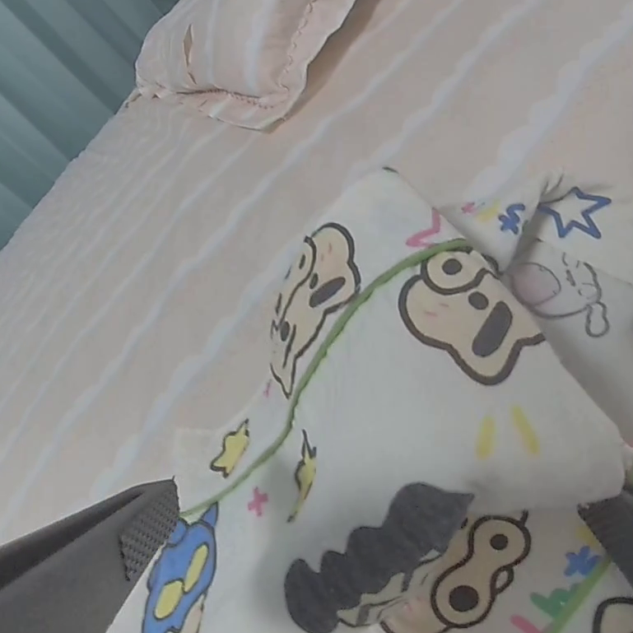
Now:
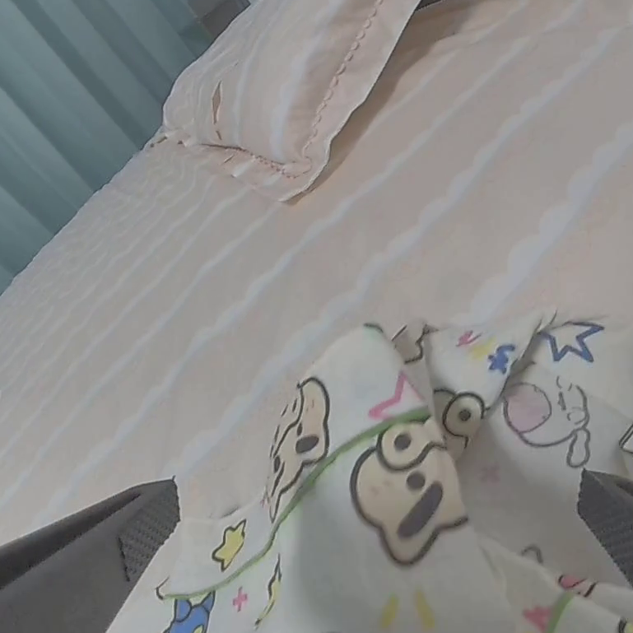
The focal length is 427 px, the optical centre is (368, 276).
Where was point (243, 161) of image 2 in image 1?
[218, 101]
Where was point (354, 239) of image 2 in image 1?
[336, 152]
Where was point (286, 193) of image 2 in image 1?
[265, 121]
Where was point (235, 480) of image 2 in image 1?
[222, 403]
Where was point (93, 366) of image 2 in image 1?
[76, 319]
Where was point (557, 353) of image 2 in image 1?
[562, 229]
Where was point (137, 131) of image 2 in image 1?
[114, 98]
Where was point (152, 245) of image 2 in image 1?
[131, 195]
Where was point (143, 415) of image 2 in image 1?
[127, 355]
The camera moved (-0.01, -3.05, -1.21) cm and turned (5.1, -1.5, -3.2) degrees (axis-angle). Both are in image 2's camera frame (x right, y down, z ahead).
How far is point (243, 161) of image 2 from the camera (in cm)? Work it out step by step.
Same point in image 1: (218, 101)
Lens distortion: too large to triangulate
Estimated depth ≈ 46.8 cm
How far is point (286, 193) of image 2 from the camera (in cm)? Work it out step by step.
Same point in image 1: (265, 121)
Lens distortion: too large to triangulate
Estimated depth ≈ 36.5 cm
